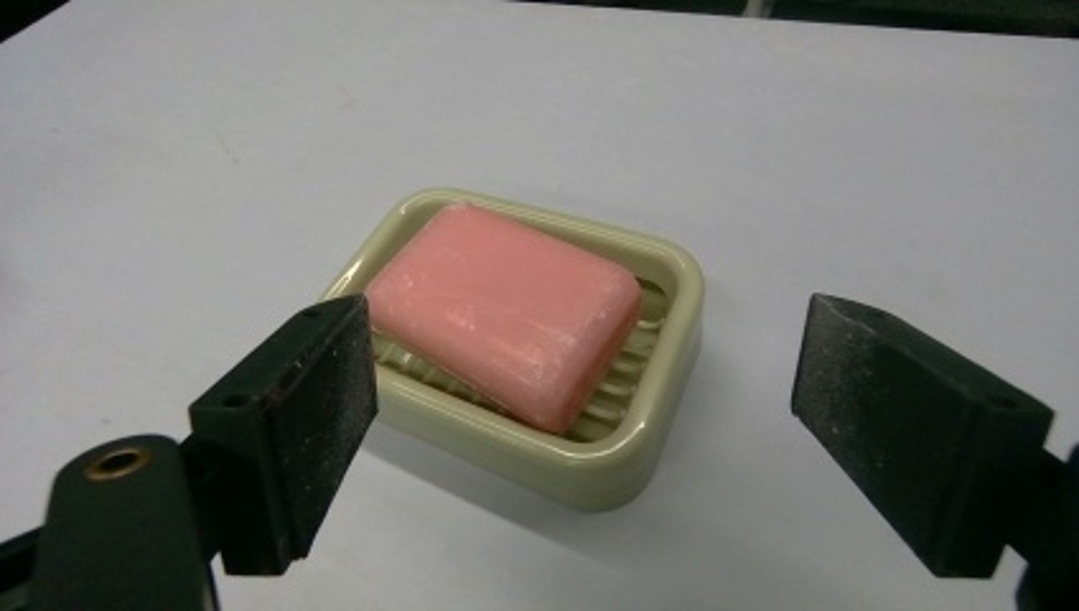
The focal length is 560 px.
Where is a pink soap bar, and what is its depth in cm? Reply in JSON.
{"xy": [492, 299], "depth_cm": 16.5}
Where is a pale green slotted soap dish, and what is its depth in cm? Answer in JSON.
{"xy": [586, 467], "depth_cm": 14.7}
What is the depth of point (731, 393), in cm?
18.5
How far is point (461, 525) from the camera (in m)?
0.172
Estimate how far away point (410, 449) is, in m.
0.190
